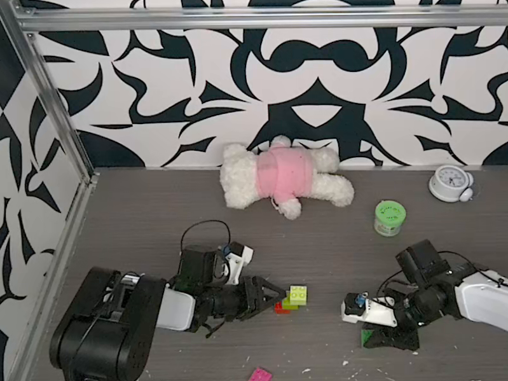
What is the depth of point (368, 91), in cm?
110.9
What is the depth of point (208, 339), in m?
0.87
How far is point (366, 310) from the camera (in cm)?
79.0
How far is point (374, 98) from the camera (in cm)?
112.6
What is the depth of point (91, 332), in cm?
49.4
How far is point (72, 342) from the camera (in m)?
0.52
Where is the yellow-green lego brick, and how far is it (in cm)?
(297, 296), 93.8 cm
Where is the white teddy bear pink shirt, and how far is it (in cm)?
(285, 175), 109.9 cm
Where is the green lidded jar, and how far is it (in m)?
(390, 214), 1.085 m
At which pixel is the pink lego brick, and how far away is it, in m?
(259, 378), 0.871 m
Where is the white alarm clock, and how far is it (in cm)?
(451, 182), 116.0 cm
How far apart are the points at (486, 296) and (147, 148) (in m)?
0.91
